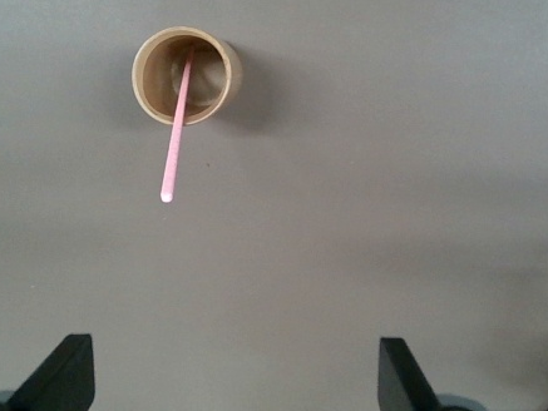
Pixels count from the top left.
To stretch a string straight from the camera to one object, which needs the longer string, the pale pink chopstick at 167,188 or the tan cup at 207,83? the tan cup
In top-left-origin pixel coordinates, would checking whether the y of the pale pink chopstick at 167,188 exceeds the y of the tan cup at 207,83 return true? yes
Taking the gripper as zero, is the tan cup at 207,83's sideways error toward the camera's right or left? left
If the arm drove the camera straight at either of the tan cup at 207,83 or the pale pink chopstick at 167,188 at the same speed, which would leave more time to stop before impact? the tan cup
